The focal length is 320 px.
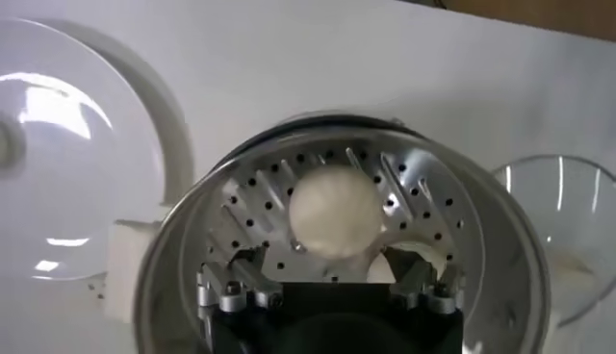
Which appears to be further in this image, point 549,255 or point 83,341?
point 83,341

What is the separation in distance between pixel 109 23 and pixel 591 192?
2.178 feet

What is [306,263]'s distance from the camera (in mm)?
292

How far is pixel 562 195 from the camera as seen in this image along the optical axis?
43.9cm

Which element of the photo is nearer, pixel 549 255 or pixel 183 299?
pixel 183 299

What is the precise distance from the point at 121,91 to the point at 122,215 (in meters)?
0.163

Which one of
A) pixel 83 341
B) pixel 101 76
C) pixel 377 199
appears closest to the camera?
pixel 377 199

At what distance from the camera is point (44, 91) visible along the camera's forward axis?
0.375 m

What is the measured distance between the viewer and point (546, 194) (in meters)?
0.438

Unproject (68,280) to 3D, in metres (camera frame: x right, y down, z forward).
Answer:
(-0.350, 0.147, 0.450)

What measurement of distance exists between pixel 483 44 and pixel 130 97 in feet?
1.408

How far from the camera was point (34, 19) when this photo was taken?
358 millimetres

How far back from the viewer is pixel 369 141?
0.264 meters

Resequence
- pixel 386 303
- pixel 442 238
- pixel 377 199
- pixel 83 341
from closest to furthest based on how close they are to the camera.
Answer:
pixel 386 303 < pixel 377 199 < pixel 442 238 < pixel 83 341

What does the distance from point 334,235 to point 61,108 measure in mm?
376

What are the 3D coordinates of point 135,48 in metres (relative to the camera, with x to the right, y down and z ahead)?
(-0.209, -0.153, 0.369)

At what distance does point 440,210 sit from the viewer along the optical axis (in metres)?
0.282

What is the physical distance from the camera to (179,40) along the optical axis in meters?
0.369

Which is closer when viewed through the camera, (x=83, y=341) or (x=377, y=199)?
(x=377, y=199)

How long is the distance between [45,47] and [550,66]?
0.602 m

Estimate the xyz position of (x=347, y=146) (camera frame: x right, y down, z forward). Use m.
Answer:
(0.030, -0.026, 0.264)

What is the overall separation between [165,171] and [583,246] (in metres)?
0.597

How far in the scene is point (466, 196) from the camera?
0.908 ft
